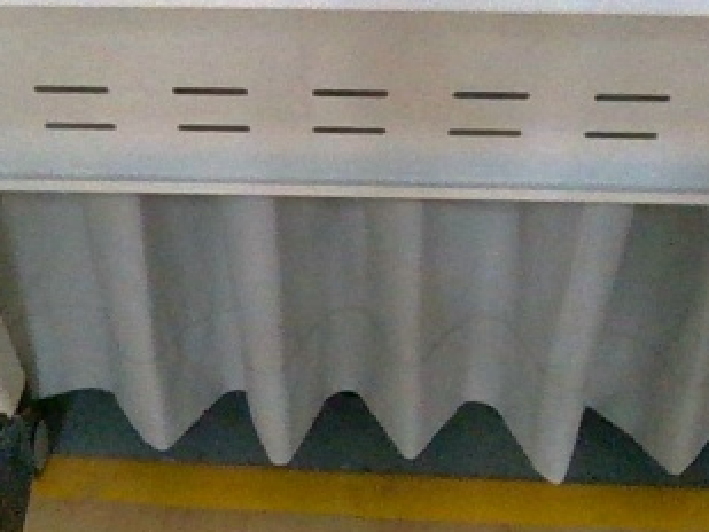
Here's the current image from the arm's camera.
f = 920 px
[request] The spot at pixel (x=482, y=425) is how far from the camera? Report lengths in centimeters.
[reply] ~80.9 centimeters
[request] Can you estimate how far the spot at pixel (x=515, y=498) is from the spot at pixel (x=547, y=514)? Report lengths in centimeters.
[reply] ~2.8 centimeters
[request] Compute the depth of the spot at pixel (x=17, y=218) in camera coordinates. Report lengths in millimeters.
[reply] ~697 millimeters
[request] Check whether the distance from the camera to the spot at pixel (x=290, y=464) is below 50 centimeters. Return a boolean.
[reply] false
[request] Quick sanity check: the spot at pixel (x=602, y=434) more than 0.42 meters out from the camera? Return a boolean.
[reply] true
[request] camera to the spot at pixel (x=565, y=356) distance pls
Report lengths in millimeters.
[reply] ~739 millimeters
